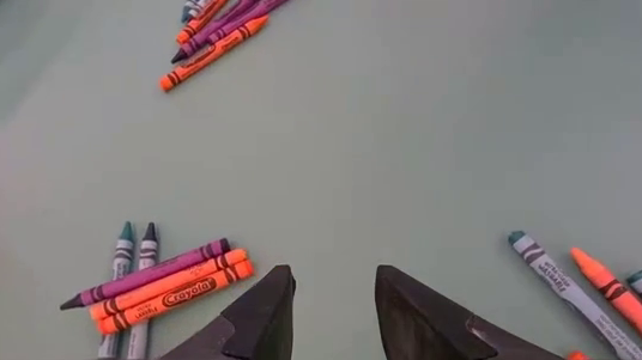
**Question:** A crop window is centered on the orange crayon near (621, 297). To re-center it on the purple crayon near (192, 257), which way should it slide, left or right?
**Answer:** left

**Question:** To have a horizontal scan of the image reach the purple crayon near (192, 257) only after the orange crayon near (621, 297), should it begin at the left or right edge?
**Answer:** right

